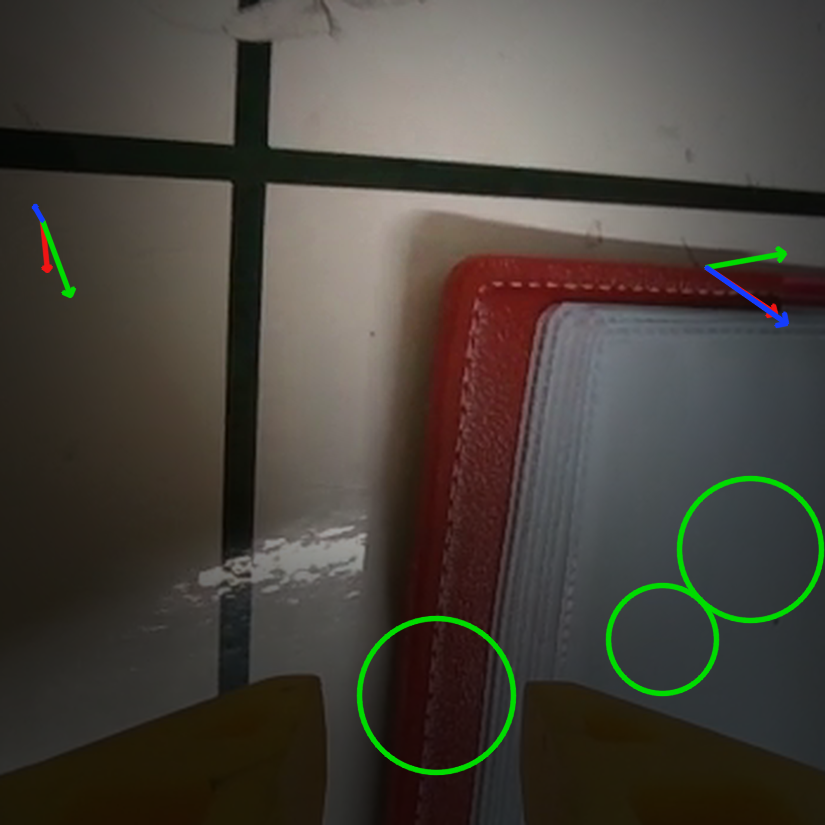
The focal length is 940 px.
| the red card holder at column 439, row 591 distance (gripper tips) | 1.1 inches. |
